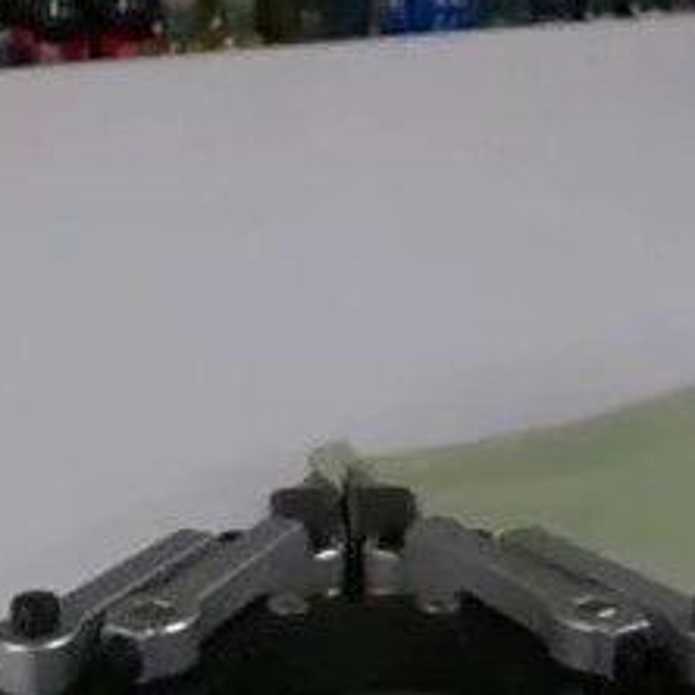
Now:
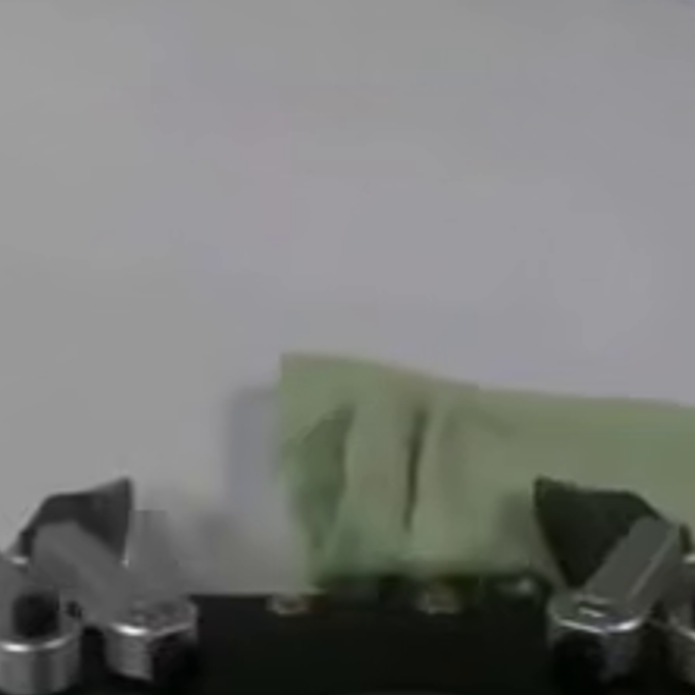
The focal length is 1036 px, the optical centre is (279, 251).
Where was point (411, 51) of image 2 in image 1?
[315, 235]
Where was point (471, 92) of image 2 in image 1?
[428, 278]
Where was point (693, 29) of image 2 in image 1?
[582, 81]
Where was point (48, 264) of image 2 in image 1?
out of view
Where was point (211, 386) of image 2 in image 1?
out of view
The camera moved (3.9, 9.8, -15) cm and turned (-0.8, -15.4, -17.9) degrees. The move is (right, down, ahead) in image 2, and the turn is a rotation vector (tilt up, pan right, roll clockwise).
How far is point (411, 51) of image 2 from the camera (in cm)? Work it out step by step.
Match in image 1: (315, 235)
Lens distortion: small
With the camera's turn undone = (315, 235) rotated by (0.8, 15.4, 17.9) degrees = (605, 277)
Parallax in y = 277 - 51 = 226 px
Pixels from centre = 277 - 251 = 26 px
Depth = (focal length · move down - pixels from centre · move ahead) / parallax = (1036 · 9.8 - 26 · (-15)) / 226 = (10152.8 - (-390)) / 226 = 10542.8 / 226 = 46.6 cm
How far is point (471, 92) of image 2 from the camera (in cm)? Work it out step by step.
Match in image 1: (428, 278)
Lens distortion: small
With the camera's turn undone = (428, 278) rotated by (0.8, 15.4, 17.9) degrees = (711, 359)
Parallax in y = 359 - 92 = 267 px
Pixels from centre = 359 - 251 = 108 px
Depth = (focal length · move down - pixels from centre · move ahead) / parallax = (1036 · 9.8 - 108 · (-15)) / 267 = (10152.8 - (-1620)) / 267 = 11772.8 / 267 = 44.1 cm
